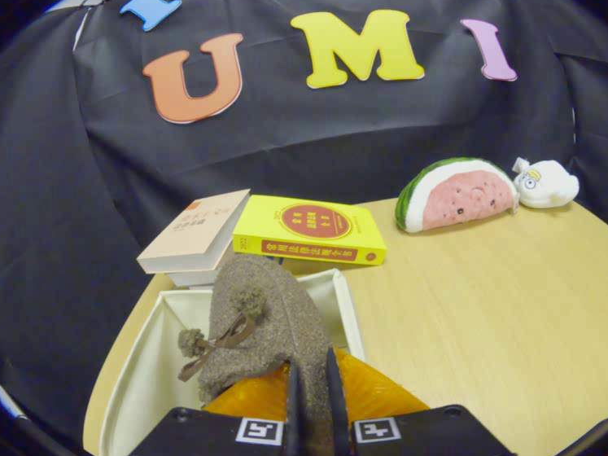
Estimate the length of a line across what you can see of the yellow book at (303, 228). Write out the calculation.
Real span ≈ 26.0 cm
Opposite edges: (237, 222), (381, 237)
Apparent span = √((381 - 237)² + (237 - 222)²) = 145 px
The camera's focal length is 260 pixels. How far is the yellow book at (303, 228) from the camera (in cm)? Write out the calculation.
Depth = focal length × real span / apparent span = 260 × 26.0 / 145 = 46.6 cm
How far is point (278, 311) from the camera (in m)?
0.149
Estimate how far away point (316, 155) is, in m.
0.729
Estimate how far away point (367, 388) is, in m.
0.094
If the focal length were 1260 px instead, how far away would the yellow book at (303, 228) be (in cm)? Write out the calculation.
Depth = focal length × real span / apparent span = 1260 × 26.0 / 145 = 225.9 cm
